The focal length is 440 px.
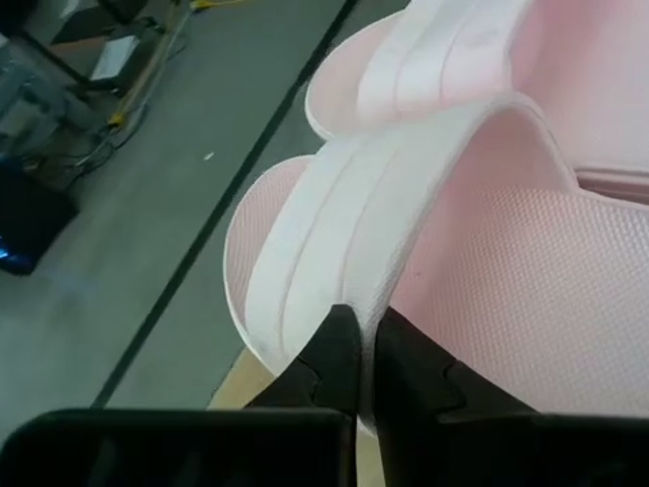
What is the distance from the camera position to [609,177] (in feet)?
0.45

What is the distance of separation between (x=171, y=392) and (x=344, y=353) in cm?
158.0

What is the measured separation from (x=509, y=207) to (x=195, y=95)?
8.239 ft

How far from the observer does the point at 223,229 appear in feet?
5.73

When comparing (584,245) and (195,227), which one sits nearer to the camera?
(584,245)

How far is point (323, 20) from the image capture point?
2.12 meters

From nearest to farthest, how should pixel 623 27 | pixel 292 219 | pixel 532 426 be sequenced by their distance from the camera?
pixel 532 426 → pixel 292 219 → pixel 623 27

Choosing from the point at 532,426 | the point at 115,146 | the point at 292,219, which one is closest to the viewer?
the point at 532,426

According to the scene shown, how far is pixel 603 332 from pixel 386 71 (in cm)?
11.8

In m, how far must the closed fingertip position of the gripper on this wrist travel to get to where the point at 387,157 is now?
0.04

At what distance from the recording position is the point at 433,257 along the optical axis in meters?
0.14

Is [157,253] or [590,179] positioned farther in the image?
[157,253]

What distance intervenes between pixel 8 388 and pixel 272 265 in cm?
241.0

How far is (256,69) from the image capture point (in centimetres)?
220.9

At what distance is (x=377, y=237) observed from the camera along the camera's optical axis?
0.10 meters

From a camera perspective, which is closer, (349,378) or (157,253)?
(349,378)

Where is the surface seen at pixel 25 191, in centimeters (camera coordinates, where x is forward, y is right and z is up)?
(225.2, -155.5, 27.0)

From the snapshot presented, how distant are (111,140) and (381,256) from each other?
9.471 ft

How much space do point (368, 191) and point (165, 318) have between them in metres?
1.70

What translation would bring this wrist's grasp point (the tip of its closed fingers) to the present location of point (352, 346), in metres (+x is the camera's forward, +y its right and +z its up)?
(-0.031, -0.005, 0.002)

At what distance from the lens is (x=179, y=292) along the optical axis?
170.2cm

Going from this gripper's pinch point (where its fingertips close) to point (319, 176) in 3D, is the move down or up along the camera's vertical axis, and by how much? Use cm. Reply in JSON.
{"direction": "up", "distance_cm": 4.1}

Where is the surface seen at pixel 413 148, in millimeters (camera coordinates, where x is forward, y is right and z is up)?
(112, 23, 24)

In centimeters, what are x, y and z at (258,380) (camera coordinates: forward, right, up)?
(19.9, -3.0, -6.3)

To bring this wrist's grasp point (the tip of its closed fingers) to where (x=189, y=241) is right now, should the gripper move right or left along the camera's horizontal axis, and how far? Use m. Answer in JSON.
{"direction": "left", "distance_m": 0.567}

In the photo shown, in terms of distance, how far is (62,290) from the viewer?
2.12 m

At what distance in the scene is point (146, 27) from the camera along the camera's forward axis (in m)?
2.98
